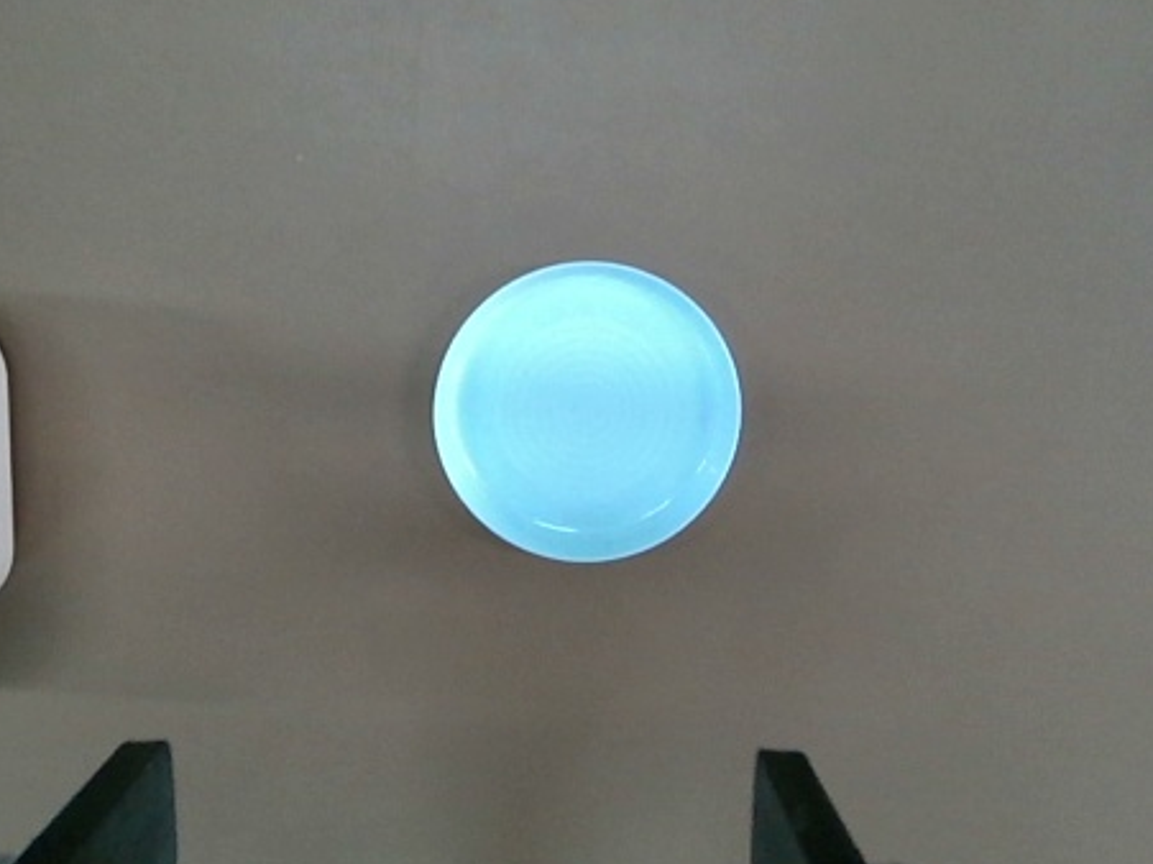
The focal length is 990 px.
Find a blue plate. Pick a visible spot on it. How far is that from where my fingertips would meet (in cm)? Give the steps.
Where the fingertips would meet: at (473, 773), depth ≈ 16.4 cm
Blue plate: at (586, 389), depth ≈ 60.0 cm
Ahead = object depth − fingertip depth = 60.0 − 16.4 = 43.6 cm
Right of the fingertips ≈ 4.0 cm
Down from the fingertips ≈ -7.4 cm
Distance = √(ahead² + right² + down²) = √(43.6² + 4.0² + (-7.4)²) = 44.4 cm
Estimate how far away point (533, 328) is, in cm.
59.0
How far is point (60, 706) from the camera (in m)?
0.650
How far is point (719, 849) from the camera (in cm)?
67.7
